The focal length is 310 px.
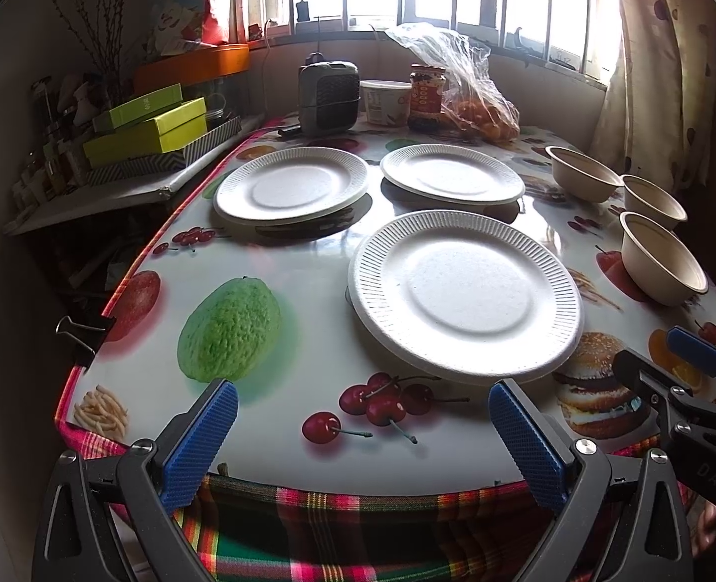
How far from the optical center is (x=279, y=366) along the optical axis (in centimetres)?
17.3

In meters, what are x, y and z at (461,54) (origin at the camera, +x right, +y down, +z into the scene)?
(0.216, -0.501, 0.480)

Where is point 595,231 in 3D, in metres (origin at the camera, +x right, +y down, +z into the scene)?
(0.286, -0.073, 0.285)

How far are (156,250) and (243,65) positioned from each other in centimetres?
61.7

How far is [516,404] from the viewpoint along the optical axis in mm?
87

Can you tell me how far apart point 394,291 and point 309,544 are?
16.6 cm

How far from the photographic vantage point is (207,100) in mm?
549

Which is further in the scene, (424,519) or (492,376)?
(492,376)

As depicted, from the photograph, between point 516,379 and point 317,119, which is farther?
point 317,119

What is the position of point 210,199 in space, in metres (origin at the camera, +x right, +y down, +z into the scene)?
(-0.176, -0.109, 0.325)

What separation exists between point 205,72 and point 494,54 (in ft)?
2.331

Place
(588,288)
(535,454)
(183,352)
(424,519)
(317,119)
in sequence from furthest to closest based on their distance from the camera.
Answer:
1. (317,119)
2. (588,288)
3. (183,352)
4. (424,519)
5. (535,454)

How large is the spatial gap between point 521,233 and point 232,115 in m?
0.721

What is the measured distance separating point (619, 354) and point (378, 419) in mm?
136

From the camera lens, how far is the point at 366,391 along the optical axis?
0.161 metres

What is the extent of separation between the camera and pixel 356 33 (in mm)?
584

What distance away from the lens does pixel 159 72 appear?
465 mm

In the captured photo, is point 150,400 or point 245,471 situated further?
point 150,400

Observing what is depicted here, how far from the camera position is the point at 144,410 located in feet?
0.478

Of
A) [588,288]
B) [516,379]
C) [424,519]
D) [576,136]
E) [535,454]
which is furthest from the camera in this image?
[576,136]

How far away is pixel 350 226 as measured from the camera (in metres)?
0.276

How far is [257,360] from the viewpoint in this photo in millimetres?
175

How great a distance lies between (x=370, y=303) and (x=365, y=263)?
4.0 centimetres
